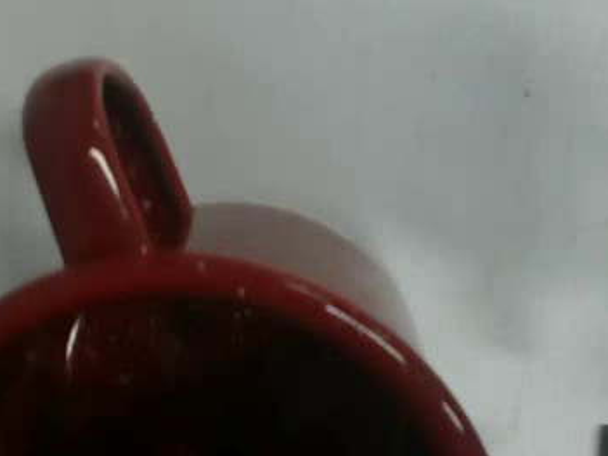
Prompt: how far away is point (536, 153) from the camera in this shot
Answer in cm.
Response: Estimated at 23.4 cm.

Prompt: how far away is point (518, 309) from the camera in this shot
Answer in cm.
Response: Estimated at 24.0 cm.

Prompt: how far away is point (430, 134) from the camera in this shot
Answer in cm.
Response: Estimated at 23.4 cm.

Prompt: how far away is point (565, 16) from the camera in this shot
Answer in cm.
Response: Estimated at 22.9 cm.

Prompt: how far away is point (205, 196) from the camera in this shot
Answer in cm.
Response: Estimated at 23.8 cm.

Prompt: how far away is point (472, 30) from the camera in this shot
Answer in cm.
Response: Estimated at 23.0 cm.

